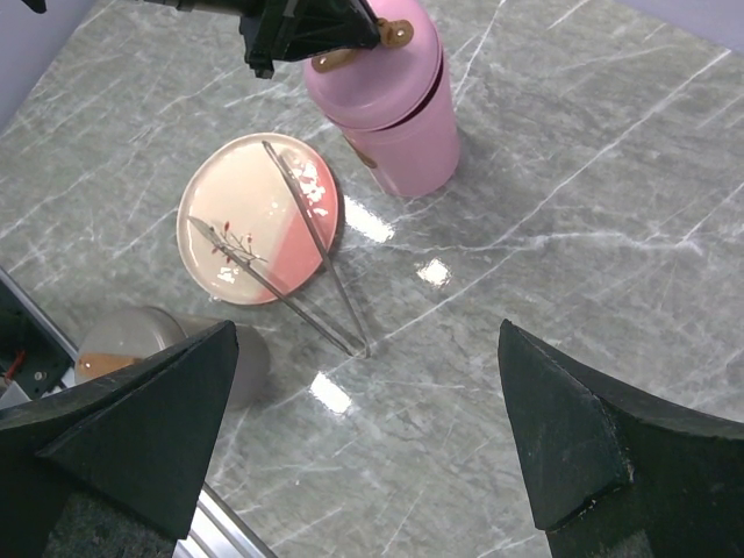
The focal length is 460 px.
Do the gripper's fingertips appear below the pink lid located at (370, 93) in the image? yep
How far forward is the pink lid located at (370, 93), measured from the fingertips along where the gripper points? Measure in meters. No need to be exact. 0.24 meters
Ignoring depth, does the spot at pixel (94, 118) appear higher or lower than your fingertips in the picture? higher
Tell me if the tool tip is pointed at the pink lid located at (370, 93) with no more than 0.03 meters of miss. nope
